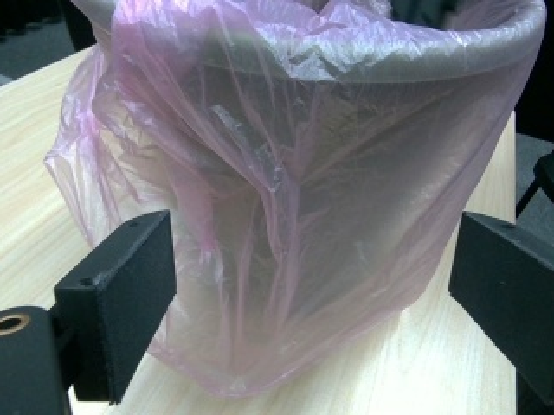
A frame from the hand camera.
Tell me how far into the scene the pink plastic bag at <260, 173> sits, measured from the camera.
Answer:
around 11.0 centimeters
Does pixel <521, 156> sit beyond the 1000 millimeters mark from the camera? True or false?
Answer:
true
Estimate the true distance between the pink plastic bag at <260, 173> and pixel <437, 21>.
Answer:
around 11.7 centimeters
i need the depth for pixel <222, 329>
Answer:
around 17.9 centimeters
